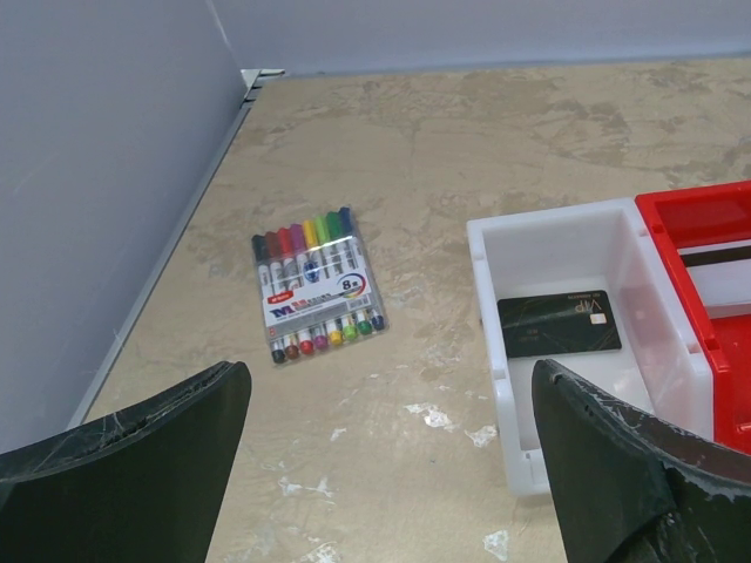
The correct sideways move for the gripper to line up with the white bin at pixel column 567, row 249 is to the right.
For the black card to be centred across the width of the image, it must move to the left.
